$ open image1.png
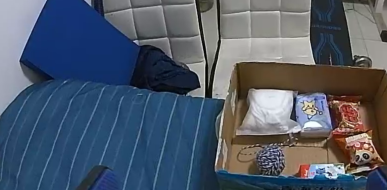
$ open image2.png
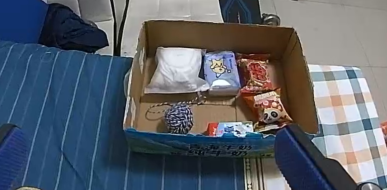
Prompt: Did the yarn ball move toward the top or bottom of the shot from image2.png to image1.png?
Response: Bottom.

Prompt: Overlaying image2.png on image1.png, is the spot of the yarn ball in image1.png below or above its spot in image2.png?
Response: Below.

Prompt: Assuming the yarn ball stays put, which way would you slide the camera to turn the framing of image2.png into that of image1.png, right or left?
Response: Left.

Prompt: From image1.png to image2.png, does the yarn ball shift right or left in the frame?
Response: Left.

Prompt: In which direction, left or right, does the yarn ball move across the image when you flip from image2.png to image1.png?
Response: Right.

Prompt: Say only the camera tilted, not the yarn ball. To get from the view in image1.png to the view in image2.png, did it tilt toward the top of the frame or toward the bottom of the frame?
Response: Toward the bottom of the frame.

